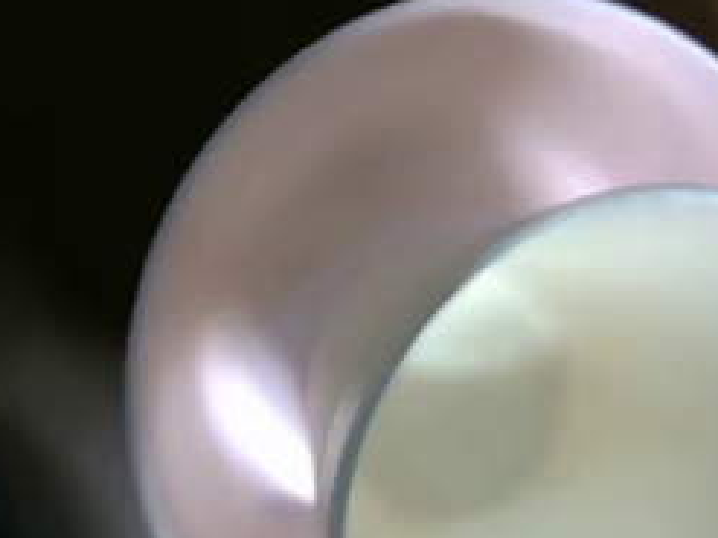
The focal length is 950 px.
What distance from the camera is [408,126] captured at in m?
0.17

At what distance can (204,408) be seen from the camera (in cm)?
14.8

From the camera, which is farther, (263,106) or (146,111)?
(146,111)

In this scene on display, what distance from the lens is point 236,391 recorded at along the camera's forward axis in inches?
6.36

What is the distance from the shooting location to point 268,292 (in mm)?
169

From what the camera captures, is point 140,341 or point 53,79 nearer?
point 140,341

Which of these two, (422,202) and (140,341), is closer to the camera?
(140,341)

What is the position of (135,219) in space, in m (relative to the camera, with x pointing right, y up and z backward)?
(-0.041, 0.009, -0.178)

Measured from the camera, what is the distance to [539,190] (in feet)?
0.59

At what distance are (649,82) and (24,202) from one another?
11.2 centimetres

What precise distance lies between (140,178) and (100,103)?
0.01 m

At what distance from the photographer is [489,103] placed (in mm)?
168

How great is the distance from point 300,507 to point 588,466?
59 millimetres

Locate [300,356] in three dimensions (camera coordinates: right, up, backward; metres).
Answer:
(-0.011, -0.016, -0.178)

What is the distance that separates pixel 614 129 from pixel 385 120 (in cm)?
4.1

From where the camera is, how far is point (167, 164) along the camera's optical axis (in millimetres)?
178

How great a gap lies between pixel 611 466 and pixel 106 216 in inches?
4.24

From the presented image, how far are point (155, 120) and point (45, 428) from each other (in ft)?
0.20

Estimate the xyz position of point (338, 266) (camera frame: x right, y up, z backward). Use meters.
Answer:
(-0.004, 0.000, -0.177)

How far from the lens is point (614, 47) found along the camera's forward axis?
155mm

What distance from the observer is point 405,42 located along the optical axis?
0.498 feet
